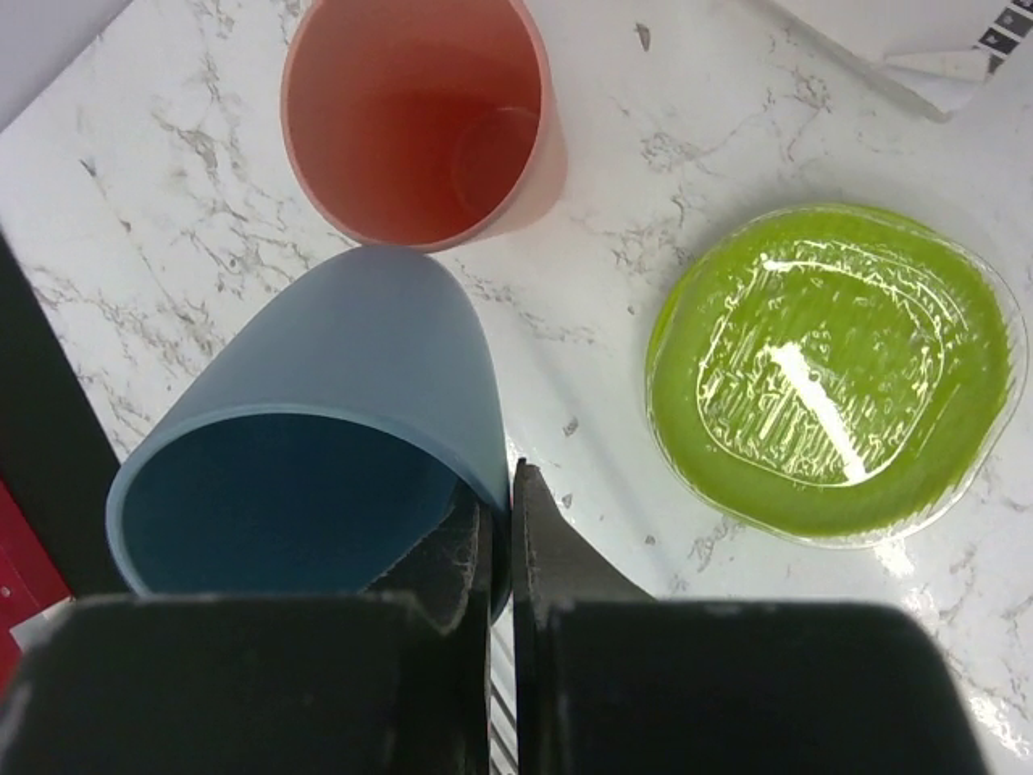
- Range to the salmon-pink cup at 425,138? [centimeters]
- 27.4 cm
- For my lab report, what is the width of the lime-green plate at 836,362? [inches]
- 5.9 in
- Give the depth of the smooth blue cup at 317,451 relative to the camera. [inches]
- 6.8 in
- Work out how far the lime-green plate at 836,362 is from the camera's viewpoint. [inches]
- 11.2 in
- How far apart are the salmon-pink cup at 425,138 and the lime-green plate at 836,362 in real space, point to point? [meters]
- 0.209 m
